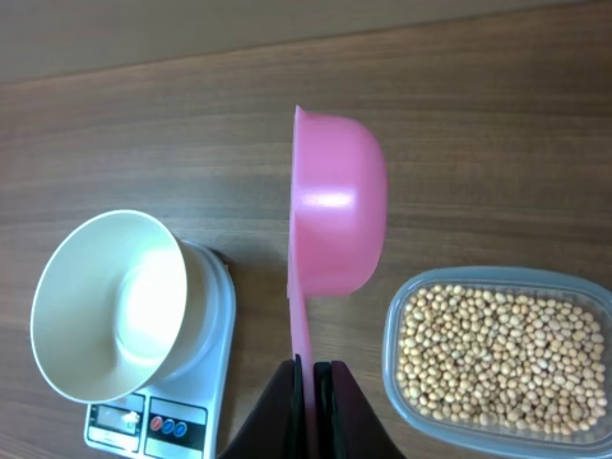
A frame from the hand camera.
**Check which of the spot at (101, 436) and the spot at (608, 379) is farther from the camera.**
the spot at (101, 436)

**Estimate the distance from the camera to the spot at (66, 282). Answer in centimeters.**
~40.5 centimeters

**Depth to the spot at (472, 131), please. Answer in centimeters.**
~40.0 centimeters

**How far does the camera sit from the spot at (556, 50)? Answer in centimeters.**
~39.6 centimeters

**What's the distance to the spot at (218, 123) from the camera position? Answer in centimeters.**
~51.1 centimeters

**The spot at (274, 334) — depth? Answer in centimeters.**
~40.7 centimeters

